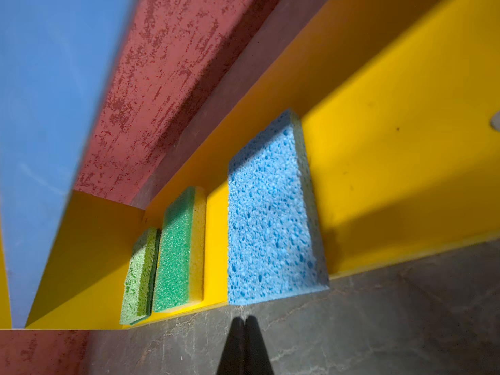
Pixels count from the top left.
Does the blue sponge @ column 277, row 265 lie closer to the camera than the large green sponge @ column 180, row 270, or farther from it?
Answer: closer
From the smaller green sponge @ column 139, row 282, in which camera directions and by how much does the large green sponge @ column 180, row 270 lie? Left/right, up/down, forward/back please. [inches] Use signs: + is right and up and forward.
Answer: [2.9, 1.5, -3.2]
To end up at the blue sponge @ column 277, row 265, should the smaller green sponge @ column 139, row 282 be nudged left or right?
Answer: right
